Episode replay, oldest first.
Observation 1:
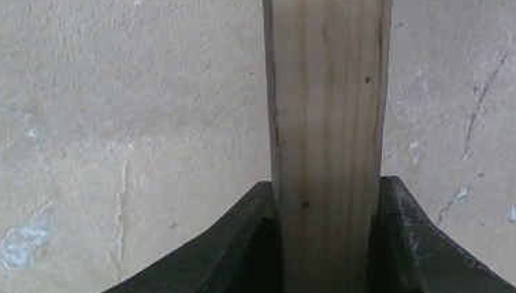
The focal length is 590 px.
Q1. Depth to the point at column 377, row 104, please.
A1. Depth: 8.4 centimeters.

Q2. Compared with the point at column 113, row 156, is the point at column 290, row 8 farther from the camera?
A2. no

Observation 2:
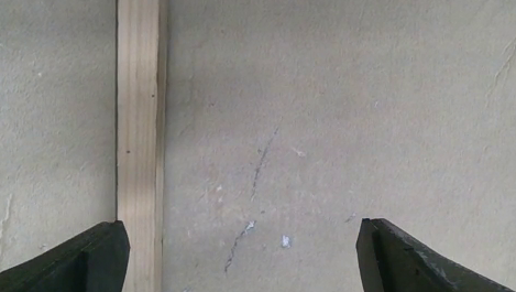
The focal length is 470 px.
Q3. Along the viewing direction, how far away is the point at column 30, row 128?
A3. Somewhere near 18.8 centimeters.

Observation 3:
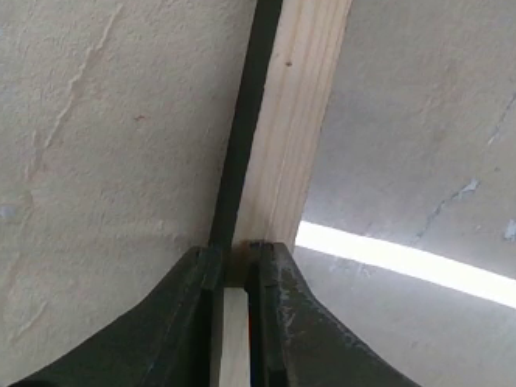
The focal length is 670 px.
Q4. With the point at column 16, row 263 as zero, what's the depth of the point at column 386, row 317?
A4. by 3.1 centimeters

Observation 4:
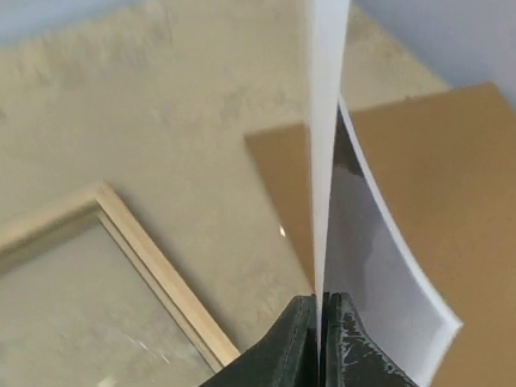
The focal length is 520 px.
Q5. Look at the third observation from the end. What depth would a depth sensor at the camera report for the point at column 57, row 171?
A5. The depth is 19.5 centimeters.

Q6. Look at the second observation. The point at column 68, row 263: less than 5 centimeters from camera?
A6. no

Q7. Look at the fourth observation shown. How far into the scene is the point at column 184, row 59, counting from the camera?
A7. I'd say 55.3 centimeters.

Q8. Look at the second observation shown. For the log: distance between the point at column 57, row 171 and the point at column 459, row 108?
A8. I'd say 20.0 centimeters.

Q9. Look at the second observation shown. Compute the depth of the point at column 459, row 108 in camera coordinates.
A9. Somewhere near 25.0 centimeters.

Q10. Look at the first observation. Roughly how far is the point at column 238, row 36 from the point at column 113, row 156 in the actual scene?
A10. Around 5.3 centimeters, point to point.

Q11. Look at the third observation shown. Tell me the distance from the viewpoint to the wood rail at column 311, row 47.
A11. It's roughly 13.4 centimeters from the lens.

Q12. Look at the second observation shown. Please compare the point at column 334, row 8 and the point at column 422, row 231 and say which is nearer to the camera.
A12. The nearer one is the point at column 334, row 8.

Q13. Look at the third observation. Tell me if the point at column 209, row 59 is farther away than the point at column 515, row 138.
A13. no

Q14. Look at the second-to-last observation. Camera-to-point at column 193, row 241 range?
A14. It's 16.9 centimeters away.

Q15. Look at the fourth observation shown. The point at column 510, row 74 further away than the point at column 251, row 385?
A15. yes

